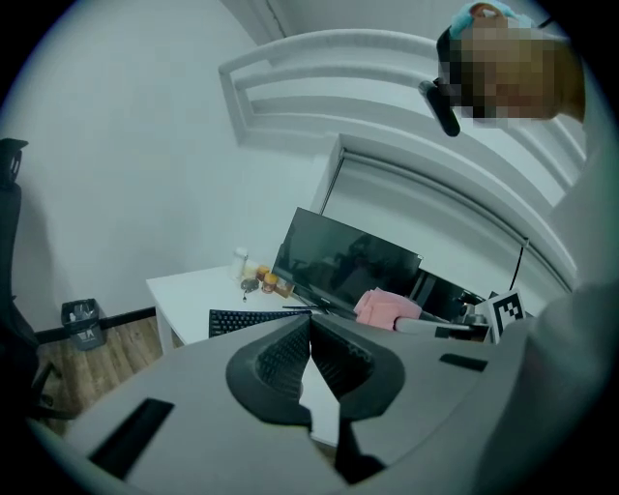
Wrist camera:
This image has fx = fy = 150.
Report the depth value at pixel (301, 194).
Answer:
Approximately 90 cm.
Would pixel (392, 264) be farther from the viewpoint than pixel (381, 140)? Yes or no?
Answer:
No.
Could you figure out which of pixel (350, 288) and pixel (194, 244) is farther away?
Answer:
Pixel (194, 244).
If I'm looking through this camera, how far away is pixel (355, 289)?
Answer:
Approximately 62 cm.
